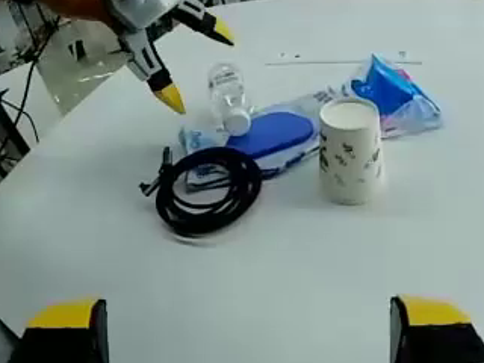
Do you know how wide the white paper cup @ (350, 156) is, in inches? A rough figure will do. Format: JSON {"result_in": 2}
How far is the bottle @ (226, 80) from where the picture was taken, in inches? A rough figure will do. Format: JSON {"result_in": 17}
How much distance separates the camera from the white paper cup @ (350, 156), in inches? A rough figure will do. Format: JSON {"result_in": 10}
